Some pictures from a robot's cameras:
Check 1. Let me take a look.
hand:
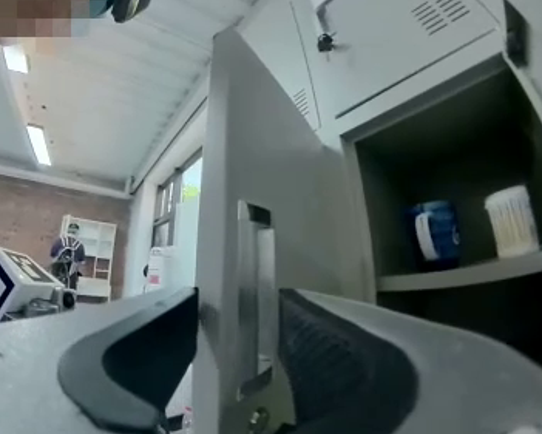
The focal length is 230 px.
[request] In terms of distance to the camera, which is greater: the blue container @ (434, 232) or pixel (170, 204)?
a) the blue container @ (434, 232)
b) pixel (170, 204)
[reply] b
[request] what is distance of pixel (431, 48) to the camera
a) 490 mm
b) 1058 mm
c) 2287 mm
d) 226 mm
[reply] d
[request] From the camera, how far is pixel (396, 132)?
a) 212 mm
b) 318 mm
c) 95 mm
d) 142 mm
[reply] b
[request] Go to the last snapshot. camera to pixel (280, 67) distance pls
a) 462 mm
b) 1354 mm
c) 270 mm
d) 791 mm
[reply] a
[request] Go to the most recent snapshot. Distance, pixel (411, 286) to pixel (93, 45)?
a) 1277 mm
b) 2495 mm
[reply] b
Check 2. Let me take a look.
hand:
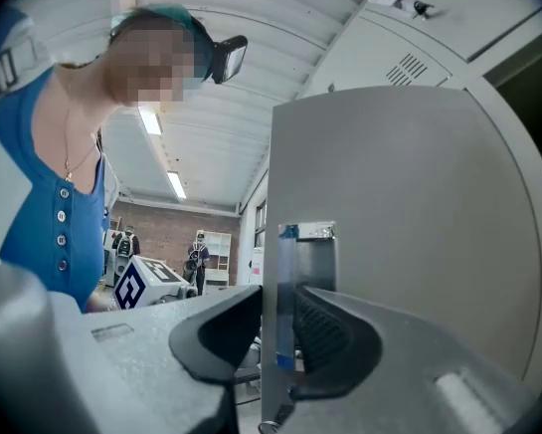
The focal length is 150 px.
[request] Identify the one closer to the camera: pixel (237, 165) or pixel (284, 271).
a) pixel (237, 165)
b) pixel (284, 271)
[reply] b
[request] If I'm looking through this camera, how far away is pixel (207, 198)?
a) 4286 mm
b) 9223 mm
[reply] a
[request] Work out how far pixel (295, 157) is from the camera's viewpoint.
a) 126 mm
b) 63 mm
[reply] a
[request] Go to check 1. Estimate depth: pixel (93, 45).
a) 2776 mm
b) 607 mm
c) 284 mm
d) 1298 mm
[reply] d
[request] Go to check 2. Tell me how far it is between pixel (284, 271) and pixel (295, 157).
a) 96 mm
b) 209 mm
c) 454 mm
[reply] a
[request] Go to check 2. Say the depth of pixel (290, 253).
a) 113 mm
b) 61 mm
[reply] a
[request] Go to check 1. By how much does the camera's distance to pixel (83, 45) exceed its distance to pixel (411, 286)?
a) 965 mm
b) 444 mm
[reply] a
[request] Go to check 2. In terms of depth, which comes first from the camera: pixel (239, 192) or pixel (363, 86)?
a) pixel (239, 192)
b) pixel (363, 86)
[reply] b
